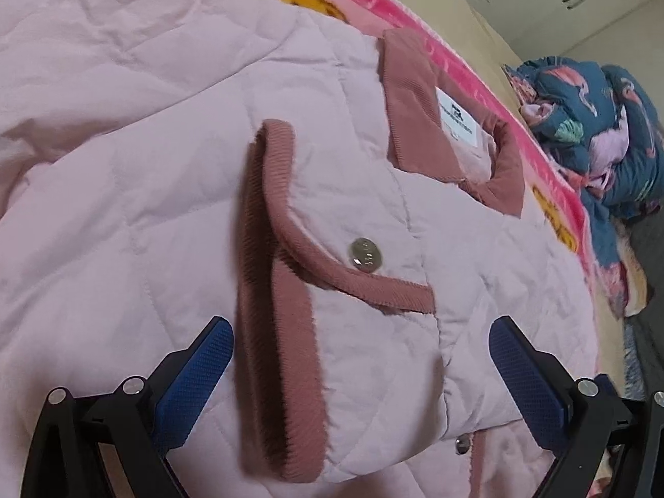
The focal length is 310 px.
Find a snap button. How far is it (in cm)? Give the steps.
Pixel: (366, 254)
Endpoints: (352, 243), (378, 268)
Apparent size = sqrt((378 - 352)^2 + (268 - 243)^2) = 36 px
Real size ≈ 1.5 cm
Distance from the camera = focal length * real size / apparent size = 310 * 1.5 / 36 = 12.9 cm
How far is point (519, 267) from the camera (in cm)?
21.5
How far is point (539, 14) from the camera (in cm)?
171.0
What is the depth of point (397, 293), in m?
0.129
